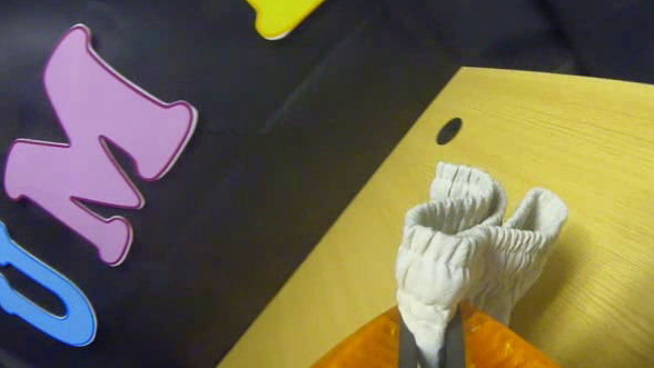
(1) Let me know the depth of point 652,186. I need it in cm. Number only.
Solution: 19.7
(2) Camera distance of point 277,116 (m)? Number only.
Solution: 0.524
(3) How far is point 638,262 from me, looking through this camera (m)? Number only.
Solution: 0.177
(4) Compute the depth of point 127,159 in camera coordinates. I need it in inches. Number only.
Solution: 18.9
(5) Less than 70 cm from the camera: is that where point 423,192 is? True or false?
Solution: true
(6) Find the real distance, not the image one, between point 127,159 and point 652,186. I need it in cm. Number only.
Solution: 63.2
